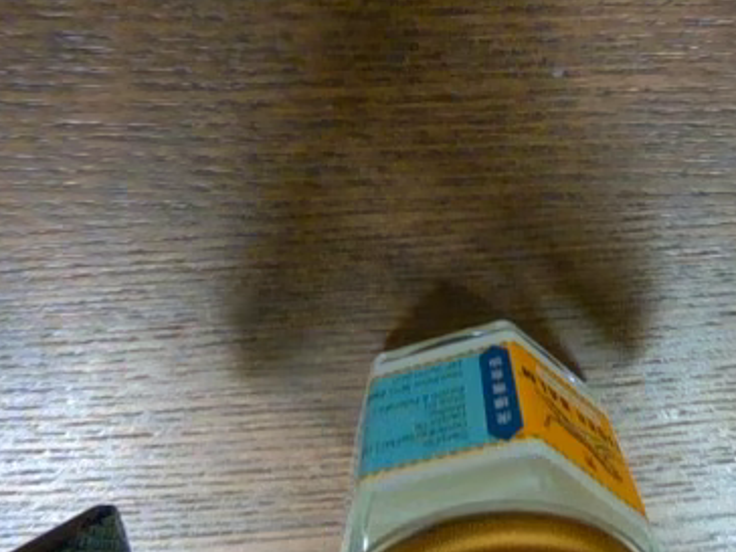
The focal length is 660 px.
The distance from the camera to the point at column 617, row 265 is ten centimetres.
The distance from the camera to the point at column 118, row 160 is ten centimetres.
The distance from the camera to the point at column 284, row 31 is nine centimetres.
